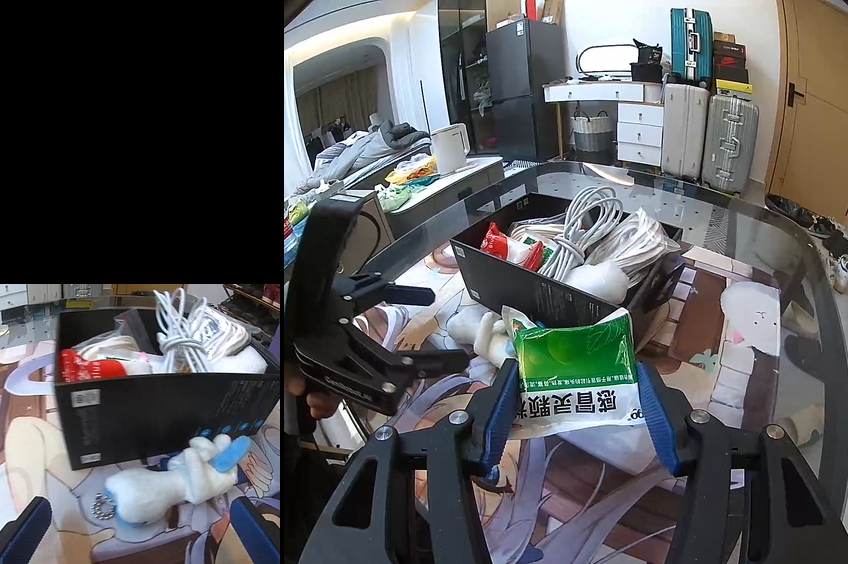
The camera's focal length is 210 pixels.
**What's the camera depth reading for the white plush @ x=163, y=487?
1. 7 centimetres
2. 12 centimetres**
2

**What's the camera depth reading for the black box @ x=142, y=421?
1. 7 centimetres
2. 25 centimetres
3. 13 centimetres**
3

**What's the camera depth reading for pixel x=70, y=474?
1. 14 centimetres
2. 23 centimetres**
1

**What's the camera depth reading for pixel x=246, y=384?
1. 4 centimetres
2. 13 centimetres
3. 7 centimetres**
2

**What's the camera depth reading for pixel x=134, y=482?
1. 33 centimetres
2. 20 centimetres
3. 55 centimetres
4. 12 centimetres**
4

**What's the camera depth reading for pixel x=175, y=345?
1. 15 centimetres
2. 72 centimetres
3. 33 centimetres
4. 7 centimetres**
1

